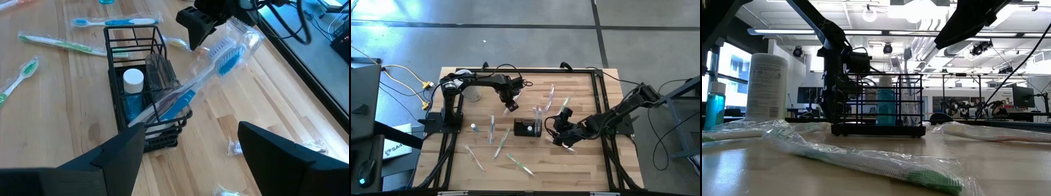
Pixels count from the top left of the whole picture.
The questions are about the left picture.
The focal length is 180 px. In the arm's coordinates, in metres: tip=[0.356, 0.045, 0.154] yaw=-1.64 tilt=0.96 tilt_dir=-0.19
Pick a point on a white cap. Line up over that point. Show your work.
White cap: at (132, 90)
Where the gripper would land: (165, 176)
Offset right in the image ≈ -0.051 m
Offset up in the image ≈ 0.073 m
Image right, in the arm's axes = (cos(yaw), sin(yaw)) = (cos(-1.64), sin(-1.64)) = (-0.069, -0.998)
Image up, in the arm's axes = (-sin(yaw), cos(yaw)) = (0.998, -0.069)
Move = offset right · image right + offset up · image up = -0.051 · (-0.069, -0.998) + 0.073 · (0.998, -0.069) = (0.076, 0.046) m
New position = tip + move = (0.356, 0.045) + (0.076, 0.046) = (0.432, 0.091) m
Distance to move = √(0.076² + 0.046²) = 0.089 m
Lined up before moving (within 0.02 m)? 0.089 ≥ 0.02, so no
